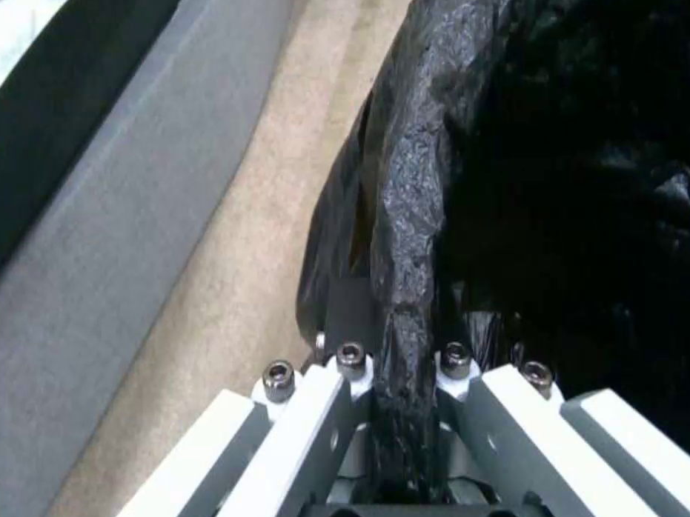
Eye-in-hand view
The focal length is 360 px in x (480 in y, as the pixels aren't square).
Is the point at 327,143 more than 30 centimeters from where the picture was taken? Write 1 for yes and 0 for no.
1
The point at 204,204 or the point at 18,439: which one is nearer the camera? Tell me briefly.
The nearer one is the point at 18,439.
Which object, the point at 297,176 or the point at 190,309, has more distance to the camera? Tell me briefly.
The farther one is the point at 297,176.
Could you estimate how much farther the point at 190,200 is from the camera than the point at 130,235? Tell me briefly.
Just about 8.3 centimeters.
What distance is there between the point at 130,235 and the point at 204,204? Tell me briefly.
They're about 12.3 centimeters apart.
